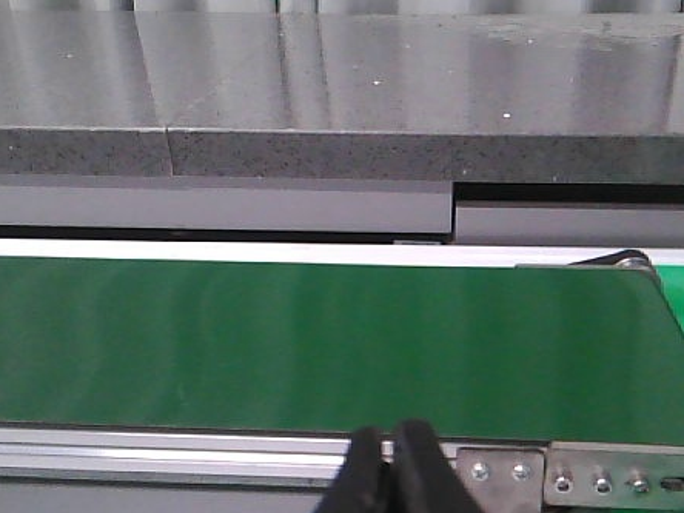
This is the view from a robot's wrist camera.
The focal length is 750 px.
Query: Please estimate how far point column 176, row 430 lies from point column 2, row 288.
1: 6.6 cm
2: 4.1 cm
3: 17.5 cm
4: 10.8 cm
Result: 3
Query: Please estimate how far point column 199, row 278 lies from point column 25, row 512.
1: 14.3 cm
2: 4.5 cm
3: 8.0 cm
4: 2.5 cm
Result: 1
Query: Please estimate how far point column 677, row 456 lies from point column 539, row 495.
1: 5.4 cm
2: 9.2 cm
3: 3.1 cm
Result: 1
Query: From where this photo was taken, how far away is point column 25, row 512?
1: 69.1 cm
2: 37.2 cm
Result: 2
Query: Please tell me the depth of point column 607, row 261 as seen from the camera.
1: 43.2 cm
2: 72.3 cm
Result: 1
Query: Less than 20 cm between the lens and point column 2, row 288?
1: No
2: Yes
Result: 1
